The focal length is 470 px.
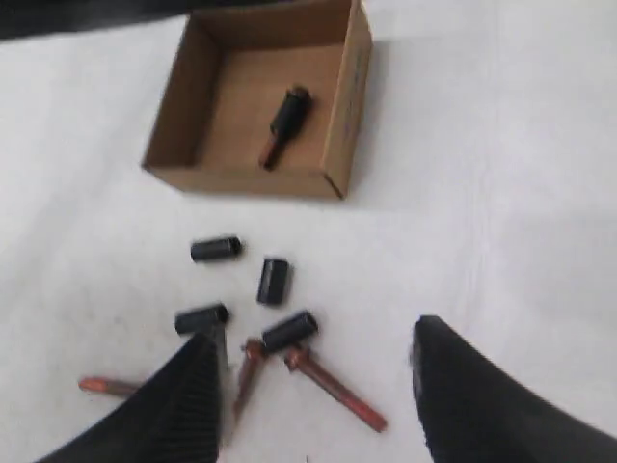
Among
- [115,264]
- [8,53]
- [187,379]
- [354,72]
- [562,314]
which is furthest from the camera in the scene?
[8,53]

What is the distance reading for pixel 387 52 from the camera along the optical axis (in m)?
0.346

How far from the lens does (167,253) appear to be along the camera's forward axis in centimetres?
35.8

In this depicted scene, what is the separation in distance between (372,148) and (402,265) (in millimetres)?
85

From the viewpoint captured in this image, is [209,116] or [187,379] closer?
[187,379]

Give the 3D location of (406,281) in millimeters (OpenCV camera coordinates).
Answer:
(59, 43, 296)

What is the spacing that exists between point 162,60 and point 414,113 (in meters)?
0.230

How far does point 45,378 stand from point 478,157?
1.151ft

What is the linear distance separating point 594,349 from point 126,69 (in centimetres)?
41.2

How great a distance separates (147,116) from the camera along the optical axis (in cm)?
40.4

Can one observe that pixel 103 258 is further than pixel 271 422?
Yes

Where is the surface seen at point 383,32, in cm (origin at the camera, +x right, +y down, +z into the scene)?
(5.2, -13.2, 35.2)

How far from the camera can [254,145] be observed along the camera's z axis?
35.8 cm

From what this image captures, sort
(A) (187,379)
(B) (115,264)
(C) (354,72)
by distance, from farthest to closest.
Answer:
1. (B) (115,264)
2. (C) (354,72)
3. (A) (187,379)

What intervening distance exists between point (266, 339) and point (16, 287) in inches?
9.23

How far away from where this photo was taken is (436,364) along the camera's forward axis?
3.73 inches

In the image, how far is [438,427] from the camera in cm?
9.7

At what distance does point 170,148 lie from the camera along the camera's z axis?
351mm

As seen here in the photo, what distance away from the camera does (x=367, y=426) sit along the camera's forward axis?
0.281 m

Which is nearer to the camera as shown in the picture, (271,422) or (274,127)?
(271,422)

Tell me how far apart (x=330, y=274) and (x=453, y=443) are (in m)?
0.226

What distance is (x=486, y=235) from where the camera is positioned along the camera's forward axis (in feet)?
0.947

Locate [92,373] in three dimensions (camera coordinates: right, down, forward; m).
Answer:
(-0.161, 0.118, 0.349)
